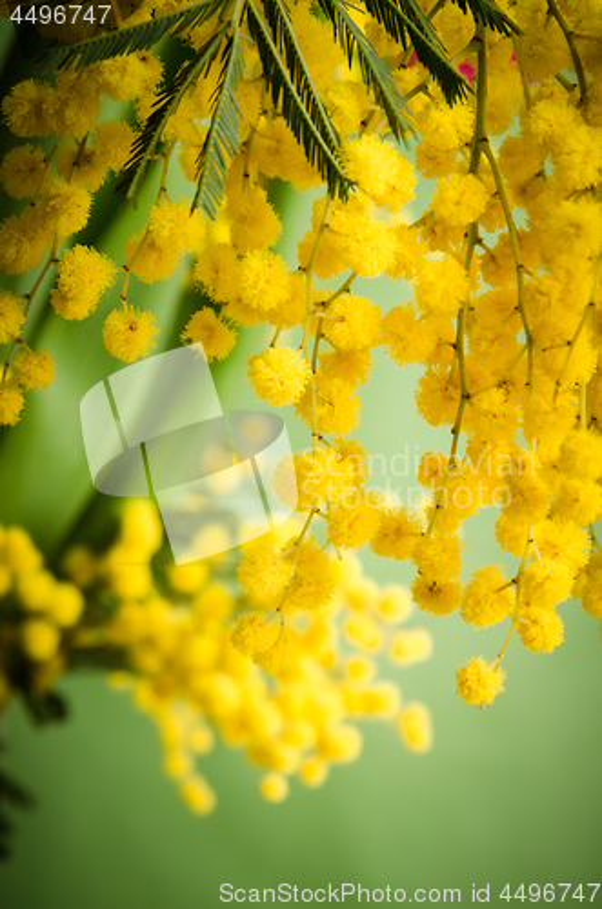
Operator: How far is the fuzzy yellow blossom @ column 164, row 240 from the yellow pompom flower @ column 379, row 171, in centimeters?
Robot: 4.1 centimetres
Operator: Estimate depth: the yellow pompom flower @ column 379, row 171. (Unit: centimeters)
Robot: 14.5 centimetres
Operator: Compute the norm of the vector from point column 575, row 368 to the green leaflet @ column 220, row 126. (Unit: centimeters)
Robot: 6.7 centimetres
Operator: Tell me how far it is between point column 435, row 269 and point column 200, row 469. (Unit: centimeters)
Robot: 10.5 centimetres
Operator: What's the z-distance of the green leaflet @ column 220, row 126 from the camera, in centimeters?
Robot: 14.7 centimetres
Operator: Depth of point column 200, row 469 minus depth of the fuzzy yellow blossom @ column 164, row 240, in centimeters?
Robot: 7.9 centimetres
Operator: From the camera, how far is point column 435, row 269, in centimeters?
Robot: 15.6 centimetres
